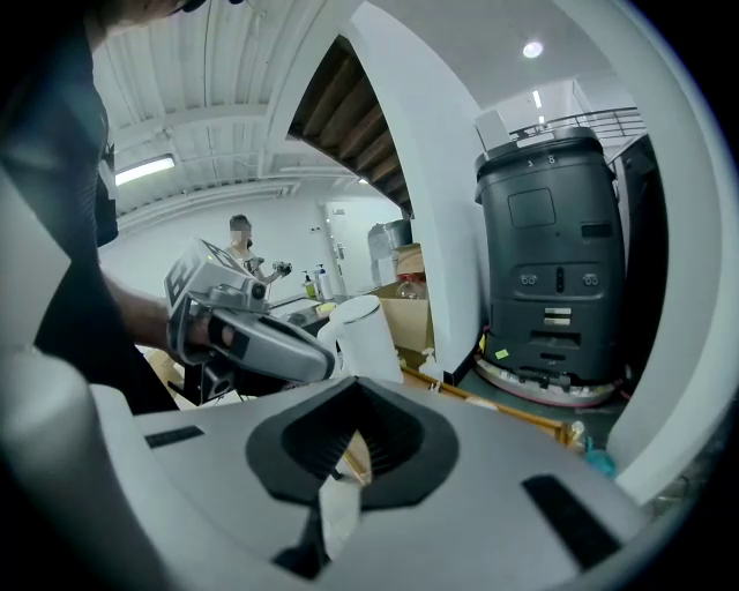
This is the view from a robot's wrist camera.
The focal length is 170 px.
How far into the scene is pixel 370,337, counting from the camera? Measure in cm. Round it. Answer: 39 cm
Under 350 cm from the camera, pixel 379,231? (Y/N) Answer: Y
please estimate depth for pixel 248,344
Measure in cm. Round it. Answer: 11 cm
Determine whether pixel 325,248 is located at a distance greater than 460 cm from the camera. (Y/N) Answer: N
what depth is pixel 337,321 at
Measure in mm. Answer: 371 mm
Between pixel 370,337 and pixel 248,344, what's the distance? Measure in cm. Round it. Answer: 30 cm
